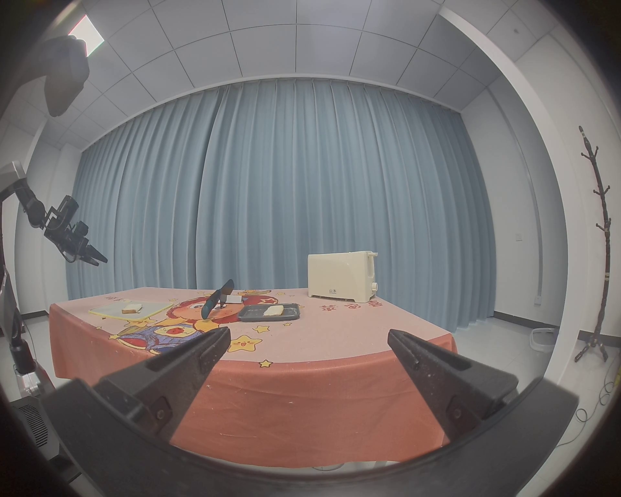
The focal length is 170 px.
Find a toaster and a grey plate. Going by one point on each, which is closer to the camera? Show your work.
Toaster: pixel (346, 275), depth: about 52.6 cm
Grey plate: pixel (251, 313), depth: about 40.7 cm
Depths: 40.7 < 52.6
Answer: grey plate
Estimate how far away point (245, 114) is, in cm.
132.0
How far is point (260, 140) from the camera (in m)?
1.318
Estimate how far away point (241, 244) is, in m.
1.265
